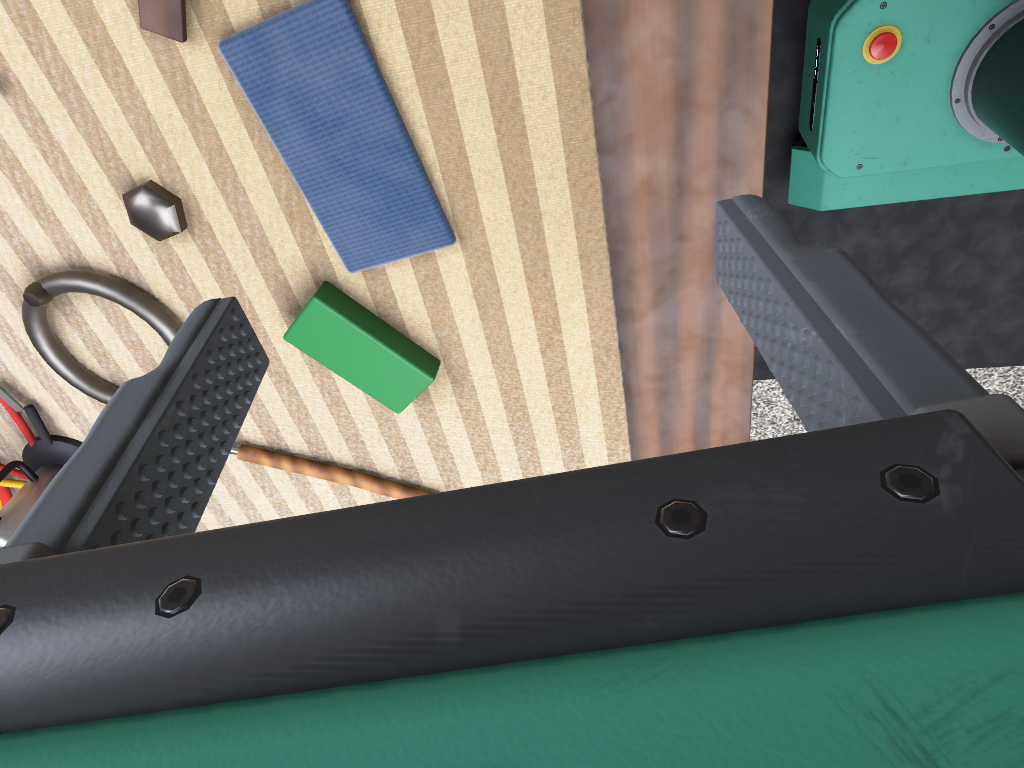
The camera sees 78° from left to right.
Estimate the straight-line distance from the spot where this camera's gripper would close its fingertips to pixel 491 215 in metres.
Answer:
0.450

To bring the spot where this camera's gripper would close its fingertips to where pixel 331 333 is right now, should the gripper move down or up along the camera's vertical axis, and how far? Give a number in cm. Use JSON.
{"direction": "up", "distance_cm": 2.9}

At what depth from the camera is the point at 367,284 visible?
0.650m

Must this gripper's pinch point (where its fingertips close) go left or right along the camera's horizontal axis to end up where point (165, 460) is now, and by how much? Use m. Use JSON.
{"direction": "left", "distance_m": 0.053}

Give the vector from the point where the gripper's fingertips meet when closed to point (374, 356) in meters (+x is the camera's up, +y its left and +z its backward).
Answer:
(0.006, 0.135, -0.515)

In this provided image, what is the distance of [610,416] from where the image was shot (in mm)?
720

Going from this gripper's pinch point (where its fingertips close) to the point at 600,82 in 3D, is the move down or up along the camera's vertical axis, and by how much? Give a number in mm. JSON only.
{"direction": "up", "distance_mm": 217}

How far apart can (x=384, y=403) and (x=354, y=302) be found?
4.66 inches

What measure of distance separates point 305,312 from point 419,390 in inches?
5.57

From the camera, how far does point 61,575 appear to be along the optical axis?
0.229 ft

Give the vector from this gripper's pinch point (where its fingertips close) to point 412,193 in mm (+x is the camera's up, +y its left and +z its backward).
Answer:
(146, 80, -415)

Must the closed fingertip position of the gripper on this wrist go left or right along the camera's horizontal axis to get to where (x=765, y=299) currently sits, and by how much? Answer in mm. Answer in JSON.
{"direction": "right", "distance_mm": 55}

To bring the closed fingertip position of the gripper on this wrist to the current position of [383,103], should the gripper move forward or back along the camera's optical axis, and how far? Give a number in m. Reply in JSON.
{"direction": "forward", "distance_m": 0.367}

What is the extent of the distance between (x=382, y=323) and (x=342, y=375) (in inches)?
2.93

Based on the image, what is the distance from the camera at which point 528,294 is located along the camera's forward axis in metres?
0.631

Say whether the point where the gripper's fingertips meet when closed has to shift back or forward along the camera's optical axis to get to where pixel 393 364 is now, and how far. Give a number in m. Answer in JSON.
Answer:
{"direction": "forward", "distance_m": 0.518}

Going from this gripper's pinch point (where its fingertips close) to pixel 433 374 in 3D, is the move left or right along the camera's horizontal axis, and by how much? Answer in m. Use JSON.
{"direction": "left", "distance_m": 0.075}

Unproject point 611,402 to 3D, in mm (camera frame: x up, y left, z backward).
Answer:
(-20, -110, -706)

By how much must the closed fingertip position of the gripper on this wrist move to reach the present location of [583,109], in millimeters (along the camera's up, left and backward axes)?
(197, -65, -360)

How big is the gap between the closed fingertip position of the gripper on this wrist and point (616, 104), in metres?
0.428
